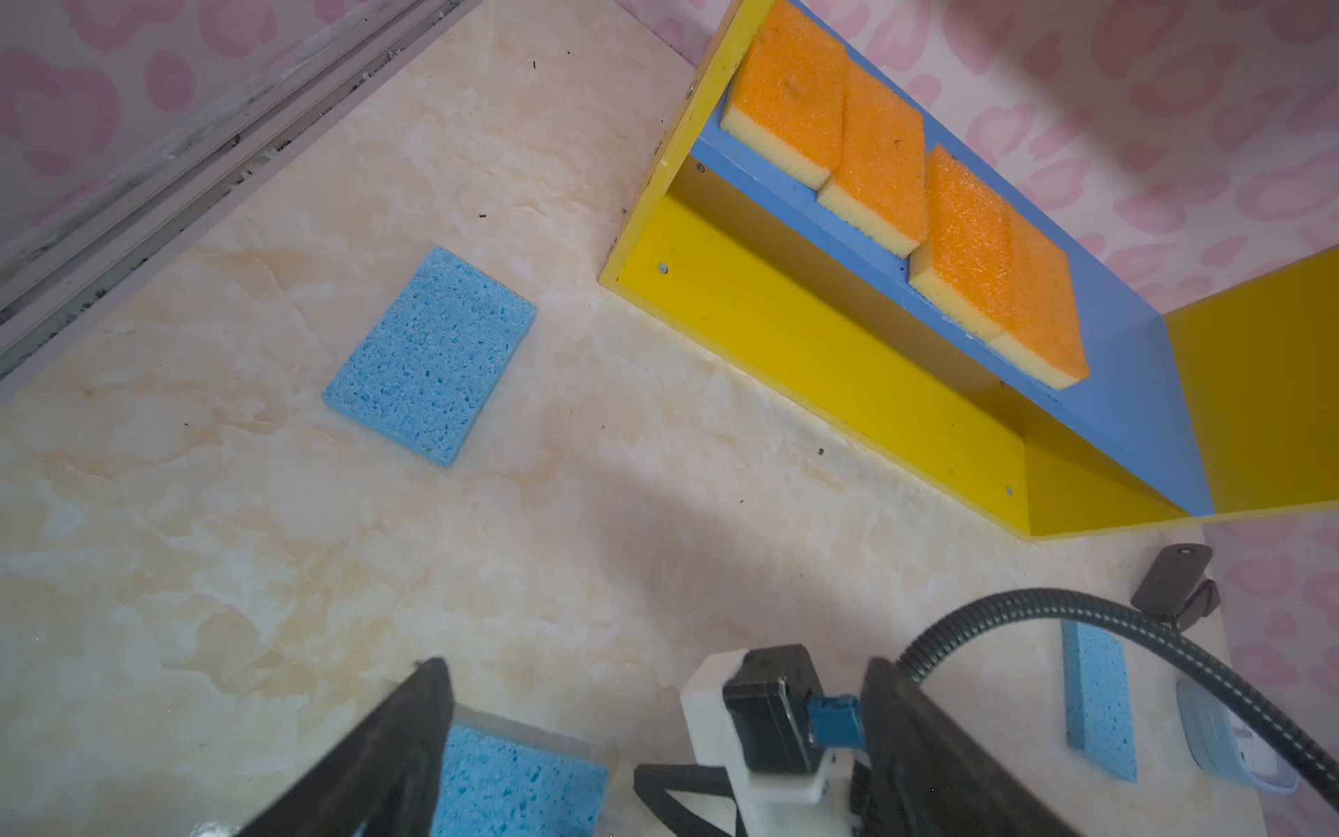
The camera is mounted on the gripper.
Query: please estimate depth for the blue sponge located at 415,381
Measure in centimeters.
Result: 28.0 cm.
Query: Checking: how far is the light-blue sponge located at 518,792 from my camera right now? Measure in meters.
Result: 0.238 m.
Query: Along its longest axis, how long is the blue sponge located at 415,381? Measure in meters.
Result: 0.118 m.
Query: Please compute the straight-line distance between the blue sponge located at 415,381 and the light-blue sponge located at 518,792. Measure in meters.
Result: 0.216 m.
